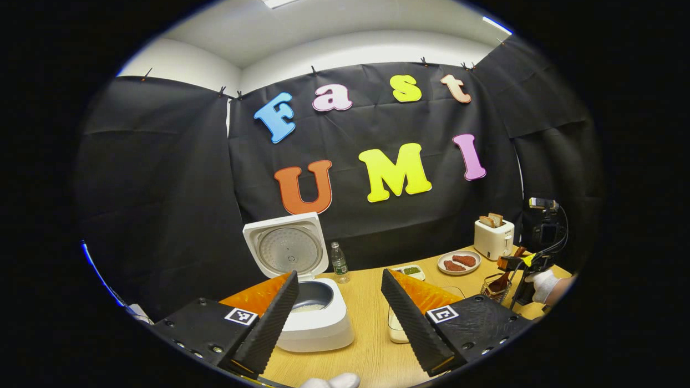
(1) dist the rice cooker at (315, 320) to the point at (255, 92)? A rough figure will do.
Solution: 131 centimetres
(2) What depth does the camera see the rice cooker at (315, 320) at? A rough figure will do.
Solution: 27 centimetres
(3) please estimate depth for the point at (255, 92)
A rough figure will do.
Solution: 87 centimetres
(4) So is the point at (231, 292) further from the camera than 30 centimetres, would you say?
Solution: yep
